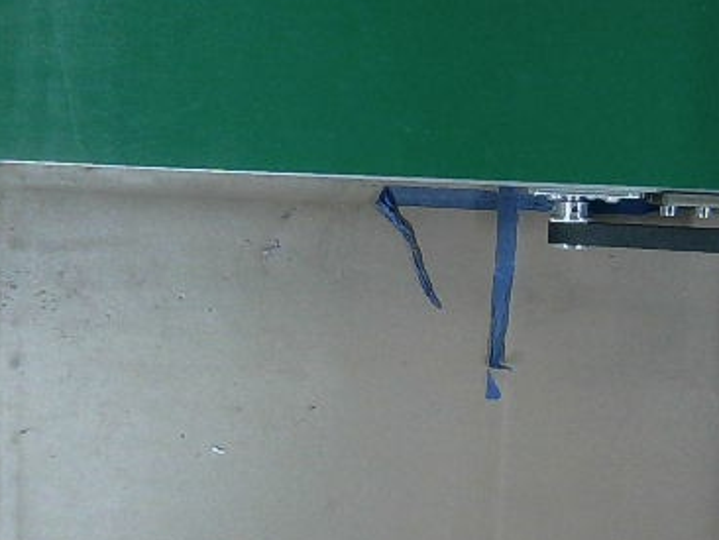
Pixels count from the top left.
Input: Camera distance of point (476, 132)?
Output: Along the camera's viewing axis, point (476, 132) is 0.382 meters out.
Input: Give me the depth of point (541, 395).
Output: The camera's distance to point (541, 395) comes out to 0.461 meters.
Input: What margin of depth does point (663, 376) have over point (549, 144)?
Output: The depth gap between point (549, 144) and the farther point (663, 376) is 0.076 meters.
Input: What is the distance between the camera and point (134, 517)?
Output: The camera's distance to point (134, 517) comes out to 0.480 meters.
